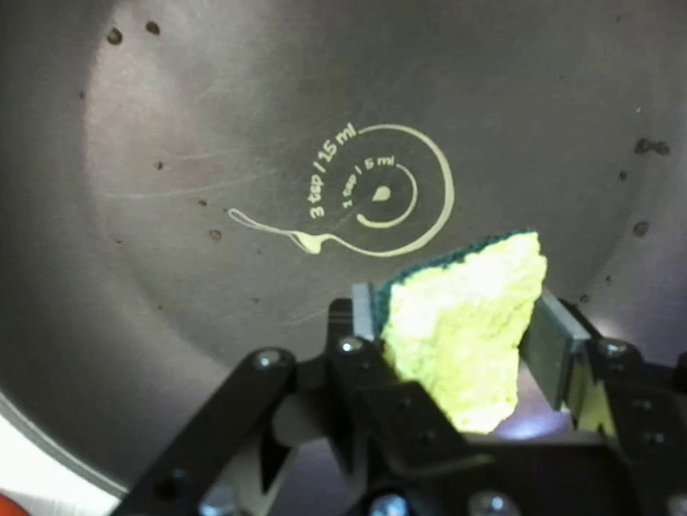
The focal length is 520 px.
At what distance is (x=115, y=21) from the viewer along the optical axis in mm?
182

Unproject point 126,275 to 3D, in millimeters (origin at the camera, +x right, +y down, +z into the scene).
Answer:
(-94, 8, 229)

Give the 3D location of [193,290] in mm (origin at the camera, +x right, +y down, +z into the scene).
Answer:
(-67, 14, 234)

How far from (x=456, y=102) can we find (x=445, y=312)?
0.323 feet

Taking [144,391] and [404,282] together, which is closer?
[404,282]

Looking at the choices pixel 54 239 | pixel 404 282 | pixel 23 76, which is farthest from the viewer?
pixel 54 239

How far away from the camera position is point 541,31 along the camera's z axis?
19.1 centimetres

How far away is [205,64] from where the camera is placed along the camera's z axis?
190mm

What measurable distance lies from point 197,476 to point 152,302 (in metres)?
0.165

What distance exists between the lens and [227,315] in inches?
9.51

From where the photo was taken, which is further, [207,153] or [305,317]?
[305,317]

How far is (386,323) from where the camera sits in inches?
5.65

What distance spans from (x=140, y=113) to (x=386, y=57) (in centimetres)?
9.4

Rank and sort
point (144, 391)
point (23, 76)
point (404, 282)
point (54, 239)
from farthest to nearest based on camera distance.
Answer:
point (144, 391) > point (54, 239) > point (23, 76) > point (404, 282)

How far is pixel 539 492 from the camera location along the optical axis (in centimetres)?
8.1

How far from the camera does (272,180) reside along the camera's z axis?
0.212 m

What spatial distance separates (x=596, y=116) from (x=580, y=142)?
1.1 centimetres

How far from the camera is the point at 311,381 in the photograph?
119 millimetres

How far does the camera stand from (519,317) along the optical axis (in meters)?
0.151

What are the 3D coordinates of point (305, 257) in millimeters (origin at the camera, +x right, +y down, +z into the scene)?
(-16, 0, 229)

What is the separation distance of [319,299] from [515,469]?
0.159m

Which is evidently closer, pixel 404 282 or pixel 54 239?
pixel 404 282

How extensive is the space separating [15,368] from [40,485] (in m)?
0.119
